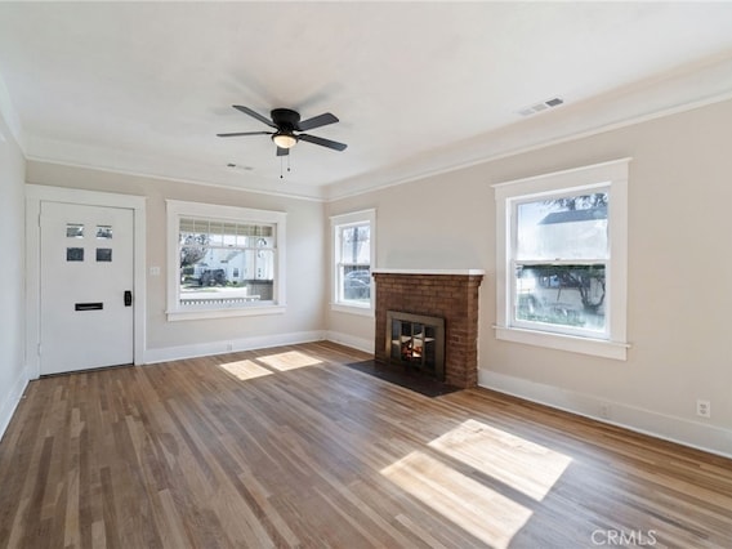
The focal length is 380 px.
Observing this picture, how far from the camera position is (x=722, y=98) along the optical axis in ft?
9.37

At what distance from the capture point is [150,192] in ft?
16.8

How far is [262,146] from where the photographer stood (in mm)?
4572

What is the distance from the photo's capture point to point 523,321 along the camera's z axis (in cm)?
411

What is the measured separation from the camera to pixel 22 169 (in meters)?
4.09

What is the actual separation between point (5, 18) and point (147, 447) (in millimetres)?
2949

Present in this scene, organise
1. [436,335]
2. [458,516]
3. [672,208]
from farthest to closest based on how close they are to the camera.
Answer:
1. [436,335]
2. [672,208]
3. [458,516]

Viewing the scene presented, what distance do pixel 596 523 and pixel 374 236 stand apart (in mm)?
4399

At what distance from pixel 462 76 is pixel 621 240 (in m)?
1.93

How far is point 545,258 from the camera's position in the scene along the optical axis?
391 centimetres

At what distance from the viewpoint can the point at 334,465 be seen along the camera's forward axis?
259cm

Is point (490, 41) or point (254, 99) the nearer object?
point (490, 41)

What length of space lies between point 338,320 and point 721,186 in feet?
16.6

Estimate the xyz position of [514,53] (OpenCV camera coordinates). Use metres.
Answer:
(1.02, -1.52, 2.66)

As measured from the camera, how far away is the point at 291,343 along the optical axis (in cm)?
648

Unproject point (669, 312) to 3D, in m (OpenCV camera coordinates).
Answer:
(2.39, 0.30, 3.11)

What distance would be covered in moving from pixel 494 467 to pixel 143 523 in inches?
84.3

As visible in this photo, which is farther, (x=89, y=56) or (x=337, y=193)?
(x=337, y=193)

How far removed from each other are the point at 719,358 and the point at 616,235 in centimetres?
115

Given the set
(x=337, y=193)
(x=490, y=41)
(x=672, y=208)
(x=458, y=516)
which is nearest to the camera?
(x=458, y=516)

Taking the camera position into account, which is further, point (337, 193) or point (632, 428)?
point (337, 193)

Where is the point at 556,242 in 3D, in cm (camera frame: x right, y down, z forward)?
(187, -31, 384)

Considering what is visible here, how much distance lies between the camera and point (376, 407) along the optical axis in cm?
367
